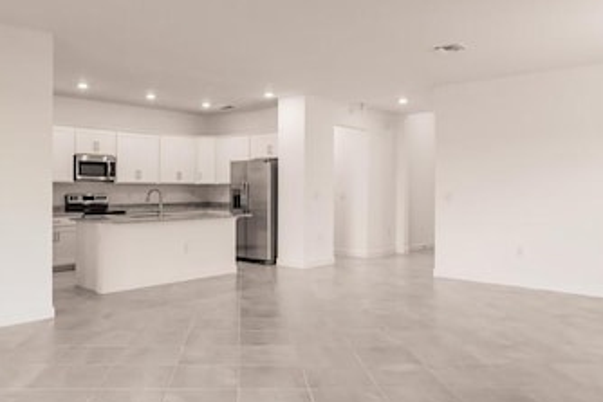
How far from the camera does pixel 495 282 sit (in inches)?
267

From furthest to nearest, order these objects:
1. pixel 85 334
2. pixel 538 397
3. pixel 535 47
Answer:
pixel 535 47, pixel 85 334, pixel 538 397

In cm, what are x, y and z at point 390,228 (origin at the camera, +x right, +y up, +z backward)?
(182, -57, -993)

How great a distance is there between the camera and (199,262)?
6954 mm

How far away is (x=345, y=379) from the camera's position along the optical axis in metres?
3.20

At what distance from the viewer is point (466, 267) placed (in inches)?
278

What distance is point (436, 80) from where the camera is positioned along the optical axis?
686 centimetres

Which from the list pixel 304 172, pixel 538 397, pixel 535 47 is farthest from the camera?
pixel 304 172

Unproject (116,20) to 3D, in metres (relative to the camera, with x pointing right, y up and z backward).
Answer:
(-1.71, 1.65, -4.22)

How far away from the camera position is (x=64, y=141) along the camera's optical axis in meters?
7.42

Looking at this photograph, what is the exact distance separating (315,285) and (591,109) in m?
4.13

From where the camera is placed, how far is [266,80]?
669cm

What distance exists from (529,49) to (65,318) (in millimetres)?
5693

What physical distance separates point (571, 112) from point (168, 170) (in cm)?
654

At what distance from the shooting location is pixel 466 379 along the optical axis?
129 inches

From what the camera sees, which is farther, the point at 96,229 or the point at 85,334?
the point at 96,229

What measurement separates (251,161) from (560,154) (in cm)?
484

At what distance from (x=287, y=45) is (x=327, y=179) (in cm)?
348

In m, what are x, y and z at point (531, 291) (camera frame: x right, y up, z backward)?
(2.98, -1.18, -6.32)

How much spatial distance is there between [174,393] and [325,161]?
5.75 meters

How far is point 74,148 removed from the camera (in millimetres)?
7543

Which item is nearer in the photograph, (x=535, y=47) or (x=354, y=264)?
(x=535, y=47)
